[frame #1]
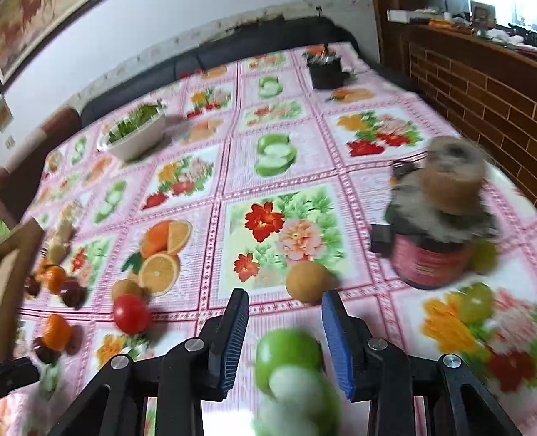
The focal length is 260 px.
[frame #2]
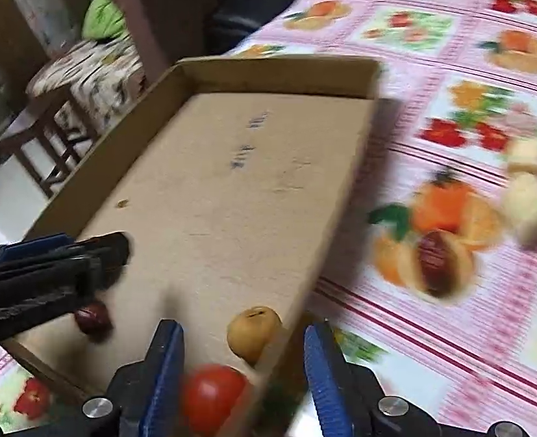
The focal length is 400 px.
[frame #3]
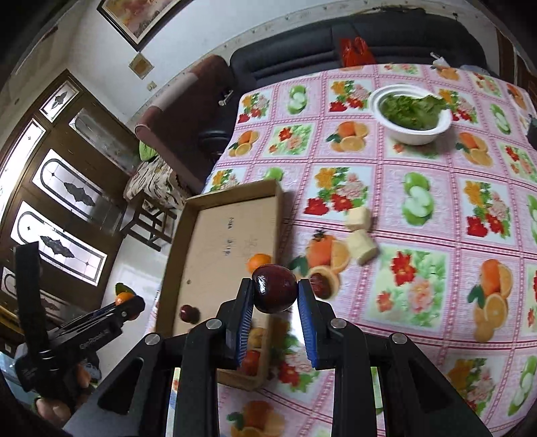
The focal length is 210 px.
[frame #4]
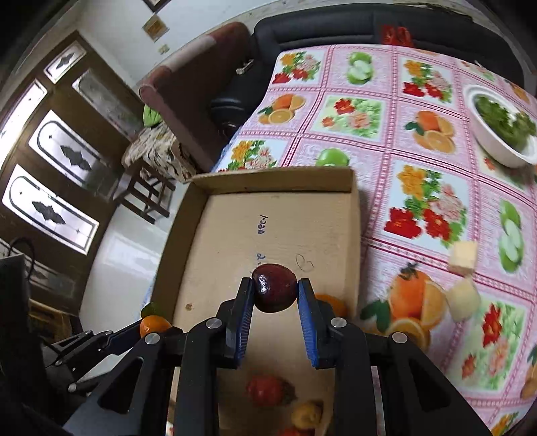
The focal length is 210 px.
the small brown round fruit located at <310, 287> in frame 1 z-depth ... 0.146m
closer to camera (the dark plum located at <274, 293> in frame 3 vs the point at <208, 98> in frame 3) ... the dark plum located at <274, 293> in frame 3
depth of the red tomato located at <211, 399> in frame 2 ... 0.157m
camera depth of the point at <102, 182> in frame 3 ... 2.122m
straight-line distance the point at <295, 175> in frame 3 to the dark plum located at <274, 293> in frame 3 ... 0.270m
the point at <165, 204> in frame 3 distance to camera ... 1.895m
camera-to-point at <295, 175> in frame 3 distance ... 0.351m
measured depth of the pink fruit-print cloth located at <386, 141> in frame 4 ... 0.219m
